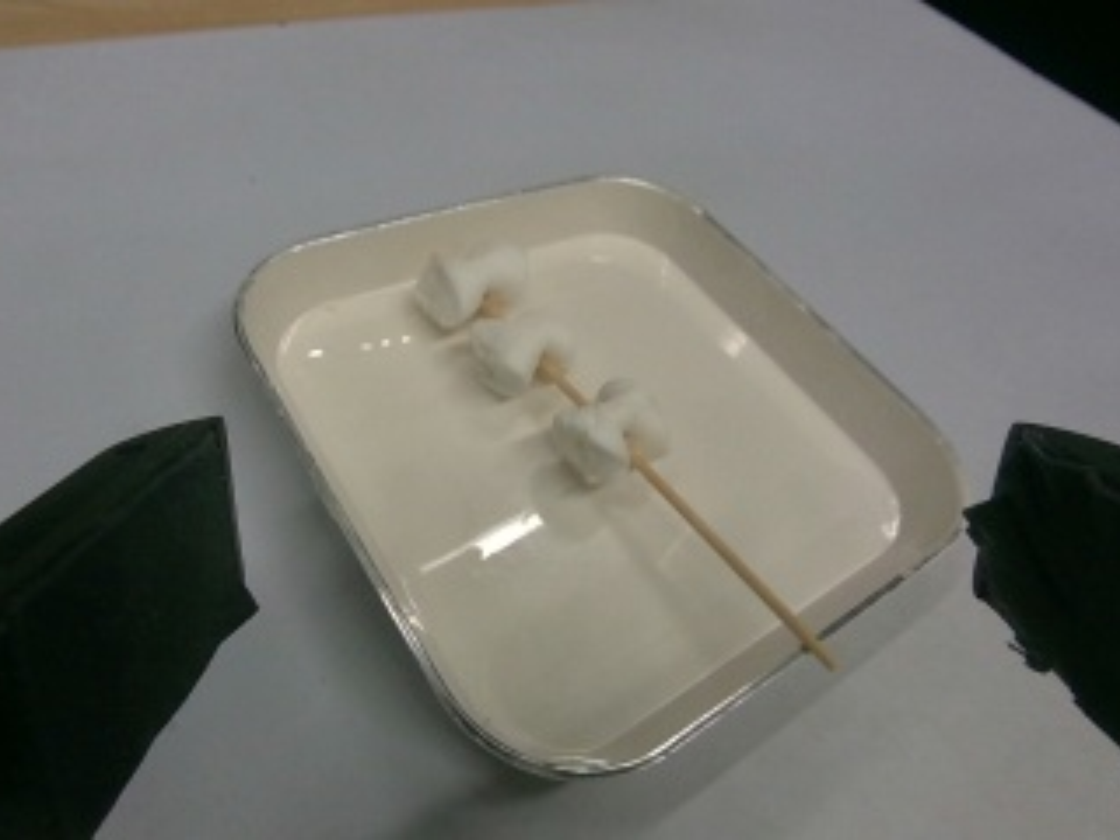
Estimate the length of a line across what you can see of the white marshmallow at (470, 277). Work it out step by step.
True size ≈ 3.2 cm
Edge pixels: (420, 303), (520, 253)
Apparent size = √((520 − 420)² + (303 − 253)²) = 112 px
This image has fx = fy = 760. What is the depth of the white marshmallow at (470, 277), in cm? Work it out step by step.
Depth = focal length × true size / apparent size = 760 × 3.2 / 112 = 21.7 cm
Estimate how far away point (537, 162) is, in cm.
27.7
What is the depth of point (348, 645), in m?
0.154
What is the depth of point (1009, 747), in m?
0.170
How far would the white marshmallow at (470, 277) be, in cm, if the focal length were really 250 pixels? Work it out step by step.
Depth = focal length × true size / apparent size = 250 × 3.2 / 112 = 7.1 cm
